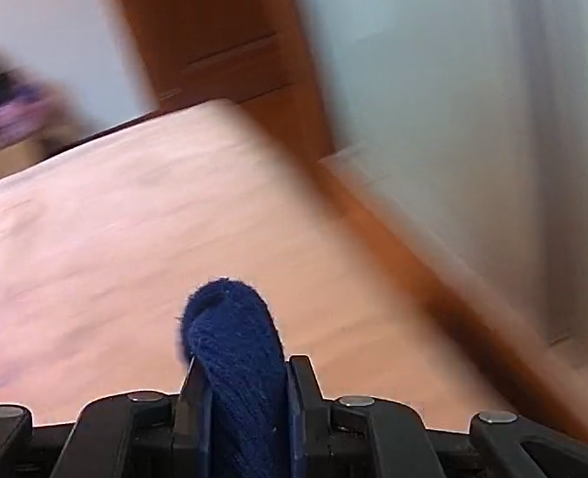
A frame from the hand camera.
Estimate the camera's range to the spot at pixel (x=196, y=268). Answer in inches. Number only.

16.7

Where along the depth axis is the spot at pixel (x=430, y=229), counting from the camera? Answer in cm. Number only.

110.6

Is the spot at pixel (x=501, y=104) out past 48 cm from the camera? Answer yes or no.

yes

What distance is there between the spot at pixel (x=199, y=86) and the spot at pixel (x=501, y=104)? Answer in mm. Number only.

1763

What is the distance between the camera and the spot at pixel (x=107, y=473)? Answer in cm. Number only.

7.2

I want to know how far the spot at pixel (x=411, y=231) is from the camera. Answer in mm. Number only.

1156

